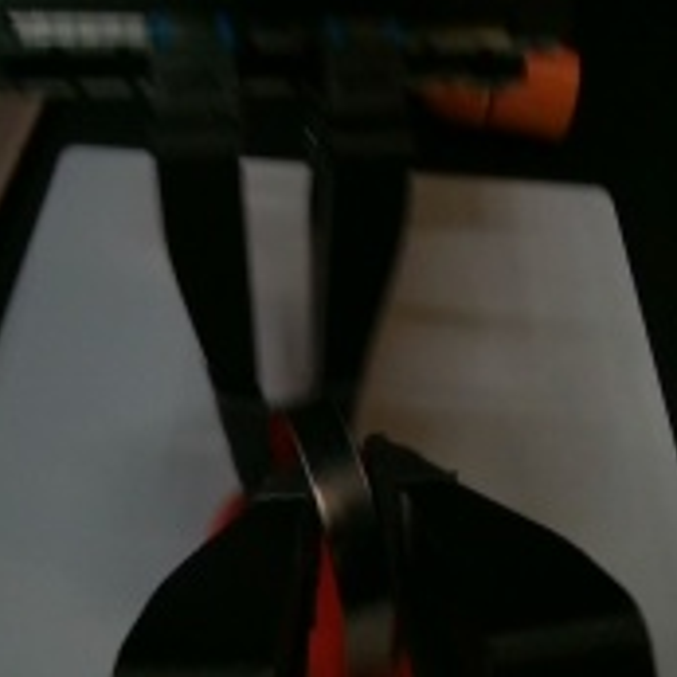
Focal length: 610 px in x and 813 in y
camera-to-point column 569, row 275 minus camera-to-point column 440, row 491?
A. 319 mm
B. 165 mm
B. 165 mm
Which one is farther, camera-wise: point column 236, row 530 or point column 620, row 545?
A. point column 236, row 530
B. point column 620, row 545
B. point column 620, row 545
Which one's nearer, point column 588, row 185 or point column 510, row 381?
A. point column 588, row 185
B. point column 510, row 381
B. point column 510, row 381
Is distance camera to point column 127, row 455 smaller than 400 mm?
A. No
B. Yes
B. Yes
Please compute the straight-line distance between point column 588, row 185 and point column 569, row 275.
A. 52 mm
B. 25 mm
A. 52 mm
